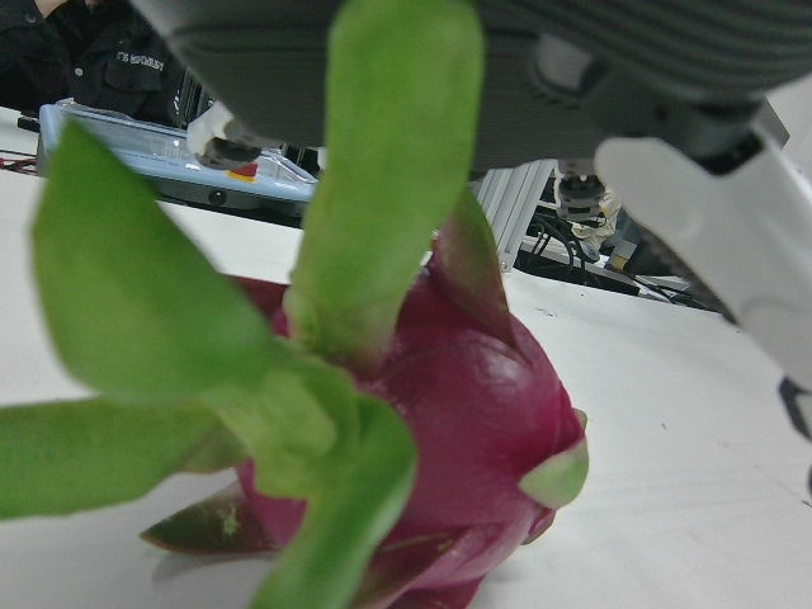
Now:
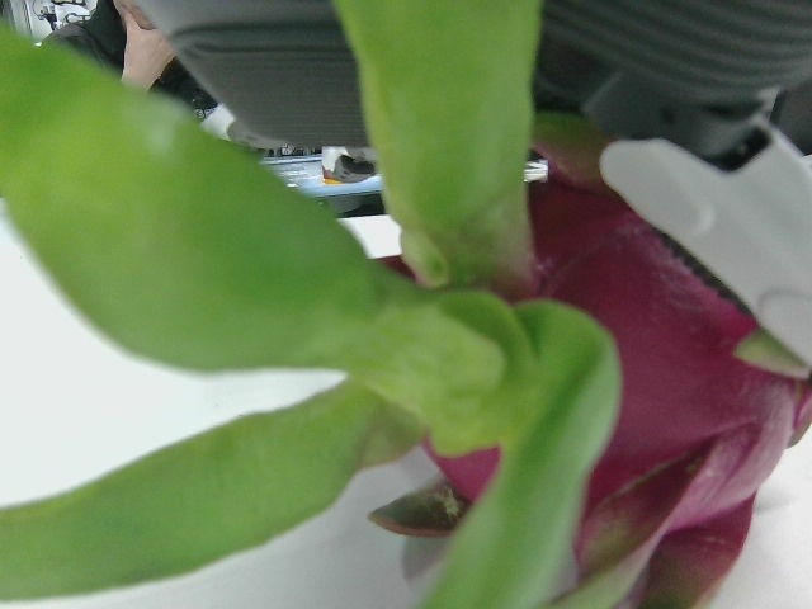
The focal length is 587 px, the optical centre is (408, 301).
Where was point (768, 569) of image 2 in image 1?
out of view
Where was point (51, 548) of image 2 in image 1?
out of view
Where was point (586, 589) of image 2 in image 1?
out of view
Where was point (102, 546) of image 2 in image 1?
out of view
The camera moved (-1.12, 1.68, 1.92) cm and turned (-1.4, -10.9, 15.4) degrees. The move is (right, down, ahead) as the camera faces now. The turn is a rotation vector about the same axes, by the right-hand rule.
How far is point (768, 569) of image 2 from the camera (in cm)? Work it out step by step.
In image 1: out of view, so can't triangulate
Depth by eye ≈ 16.2 cm
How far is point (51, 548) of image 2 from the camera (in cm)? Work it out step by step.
In image 1: out of view, so can't triangulate
Depth by eye ≈ 8.8 cm
